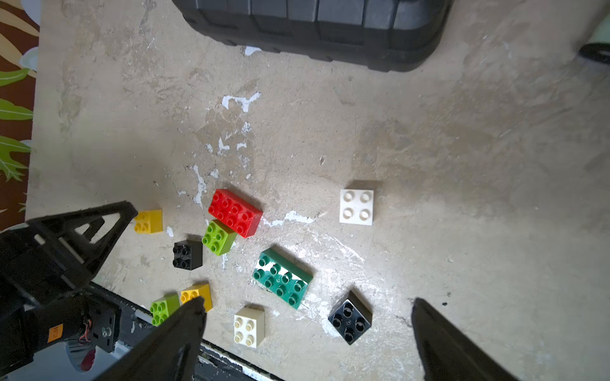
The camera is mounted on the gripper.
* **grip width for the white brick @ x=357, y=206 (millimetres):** 32
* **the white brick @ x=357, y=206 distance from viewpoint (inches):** 8.3
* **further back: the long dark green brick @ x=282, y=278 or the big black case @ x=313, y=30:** long dark green brick
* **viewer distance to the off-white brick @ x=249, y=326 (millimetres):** 253
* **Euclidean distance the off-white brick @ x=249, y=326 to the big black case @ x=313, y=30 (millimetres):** 296
